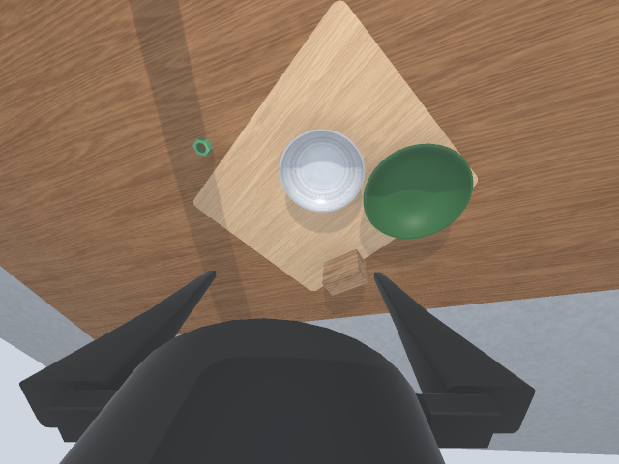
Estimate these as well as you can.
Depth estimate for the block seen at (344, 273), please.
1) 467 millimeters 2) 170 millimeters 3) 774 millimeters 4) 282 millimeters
1
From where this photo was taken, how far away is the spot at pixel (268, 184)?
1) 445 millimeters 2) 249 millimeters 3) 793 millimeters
1
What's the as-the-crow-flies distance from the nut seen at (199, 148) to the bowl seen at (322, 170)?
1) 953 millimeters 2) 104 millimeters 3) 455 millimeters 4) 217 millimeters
4
